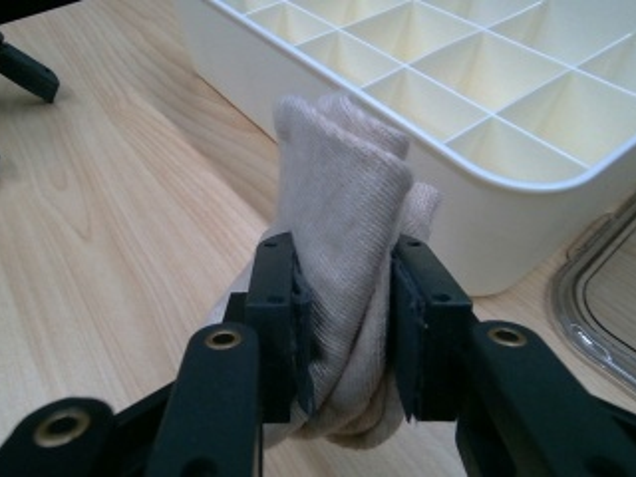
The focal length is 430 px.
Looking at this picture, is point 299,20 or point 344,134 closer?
point 344,134

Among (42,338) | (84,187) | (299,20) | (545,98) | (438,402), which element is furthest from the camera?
(299,20)

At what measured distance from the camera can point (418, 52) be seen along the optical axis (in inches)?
11.85

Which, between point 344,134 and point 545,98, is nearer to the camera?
point 344,134

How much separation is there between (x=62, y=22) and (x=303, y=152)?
43.1cm

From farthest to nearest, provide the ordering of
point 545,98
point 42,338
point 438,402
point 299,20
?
point 299,20
point 545,98
point 42,338
point 438,402

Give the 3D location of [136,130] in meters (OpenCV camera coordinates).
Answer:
(-0.122, -0.073, 0.285)

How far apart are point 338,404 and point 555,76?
8.51 inches

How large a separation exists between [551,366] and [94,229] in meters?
0.230

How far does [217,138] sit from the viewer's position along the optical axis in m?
0.277

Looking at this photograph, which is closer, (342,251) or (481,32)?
(342,251)

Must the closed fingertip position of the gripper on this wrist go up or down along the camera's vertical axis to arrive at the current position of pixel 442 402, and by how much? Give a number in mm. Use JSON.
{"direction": "down", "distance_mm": 22}

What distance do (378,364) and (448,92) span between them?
18.3cm

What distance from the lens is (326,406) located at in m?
0.085

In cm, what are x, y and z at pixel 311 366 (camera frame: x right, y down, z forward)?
(-0.1, 2.5, 8.3)

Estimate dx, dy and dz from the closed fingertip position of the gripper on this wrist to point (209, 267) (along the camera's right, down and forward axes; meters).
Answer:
(-0.058, 0.008, 0.100)

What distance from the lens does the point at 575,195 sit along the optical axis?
14.7 cm

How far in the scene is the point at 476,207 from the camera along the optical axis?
0.156 metres

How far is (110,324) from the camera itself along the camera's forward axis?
0.193m

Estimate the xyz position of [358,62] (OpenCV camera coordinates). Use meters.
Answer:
(0.025, -0.107, 0.264)

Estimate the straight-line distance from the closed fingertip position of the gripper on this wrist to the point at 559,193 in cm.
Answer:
8.1

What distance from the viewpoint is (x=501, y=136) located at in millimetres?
212

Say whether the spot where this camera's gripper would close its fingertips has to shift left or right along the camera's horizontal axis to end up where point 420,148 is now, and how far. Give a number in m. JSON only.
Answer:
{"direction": "right", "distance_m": 0.033}

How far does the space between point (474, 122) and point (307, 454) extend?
0.173m

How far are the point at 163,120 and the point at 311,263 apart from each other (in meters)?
0.245

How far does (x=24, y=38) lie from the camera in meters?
0.381

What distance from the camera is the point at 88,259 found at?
0.217 metres
